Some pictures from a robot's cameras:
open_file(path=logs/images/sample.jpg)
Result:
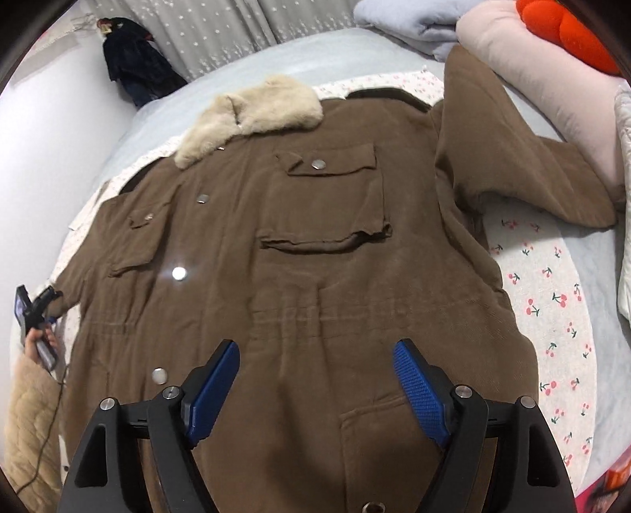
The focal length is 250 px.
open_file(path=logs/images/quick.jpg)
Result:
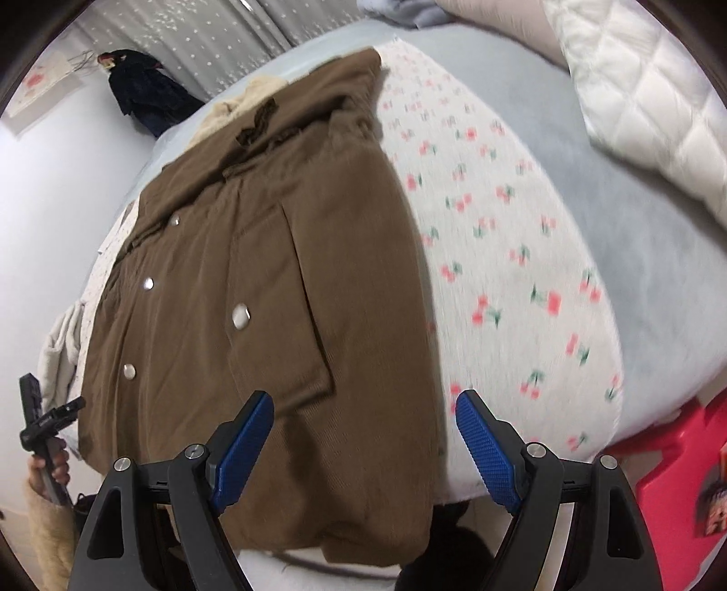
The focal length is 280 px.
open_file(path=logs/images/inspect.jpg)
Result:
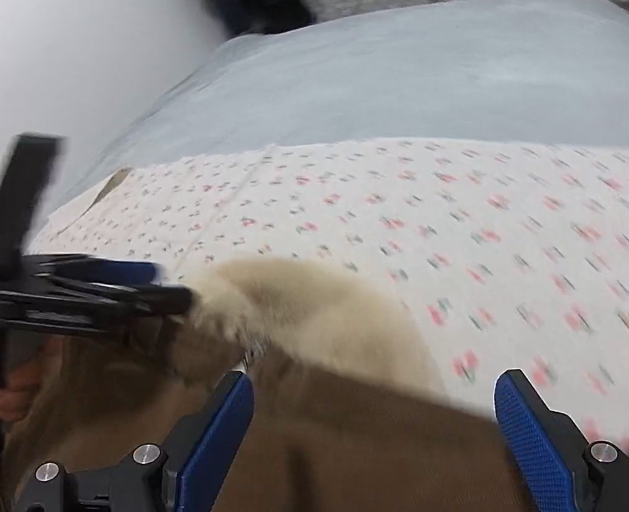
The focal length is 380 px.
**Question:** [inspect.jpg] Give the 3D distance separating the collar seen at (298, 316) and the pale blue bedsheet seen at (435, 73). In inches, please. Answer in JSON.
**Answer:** {"value_in": 20.0}

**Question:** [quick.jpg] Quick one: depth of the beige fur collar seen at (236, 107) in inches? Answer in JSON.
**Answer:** {"value_in": 16.6}

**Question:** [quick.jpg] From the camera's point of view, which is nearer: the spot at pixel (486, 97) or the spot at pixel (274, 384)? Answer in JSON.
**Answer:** {"value": "spot at pixel (274, 384)"}

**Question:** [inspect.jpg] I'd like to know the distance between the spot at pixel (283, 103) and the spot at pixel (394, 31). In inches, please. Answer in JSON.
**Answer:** {"value_in": 17.1}

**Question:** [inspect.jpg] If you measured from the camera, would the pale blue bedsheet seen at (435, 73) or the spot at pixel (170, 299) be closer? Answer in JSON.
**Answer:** {"value": "spot at pixel (170, 299)"}

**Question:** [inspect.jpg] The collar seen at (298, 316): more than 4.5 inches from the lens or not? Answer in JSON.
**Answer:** {"value": true}

